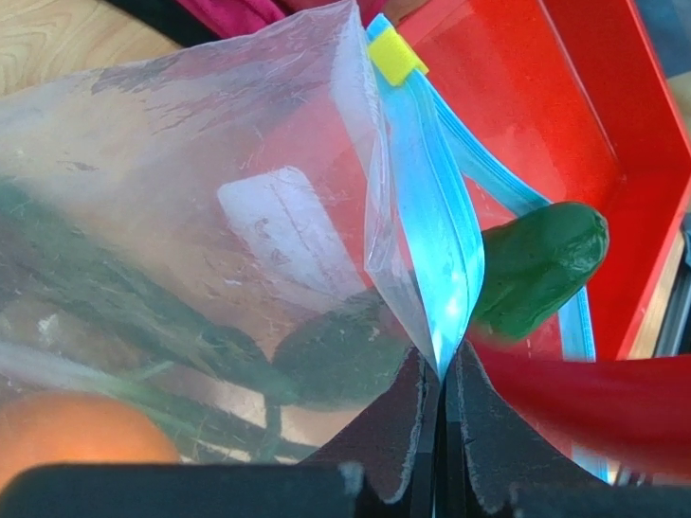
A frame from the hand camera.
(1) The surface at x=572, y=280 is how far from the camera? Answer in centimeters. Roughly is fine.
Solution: Approx. 19 centimeters.
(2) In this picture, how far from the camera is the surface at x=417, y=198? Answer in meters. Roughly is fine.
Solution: Approx. 0.14 meters.
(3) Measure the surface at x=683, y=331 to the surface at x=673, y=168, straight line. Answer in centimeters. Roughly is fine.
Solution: Approx. 21 centimeters.
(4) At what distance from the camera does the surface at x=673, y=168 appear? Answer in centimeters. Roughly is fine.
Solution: Approx. 58 centimeters.
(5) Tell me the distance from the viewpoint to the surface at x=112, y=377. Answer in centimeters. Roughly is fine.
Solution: Approx. 26 centimeters.
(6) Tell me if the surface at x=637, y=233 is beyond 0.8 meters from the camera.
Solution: No.
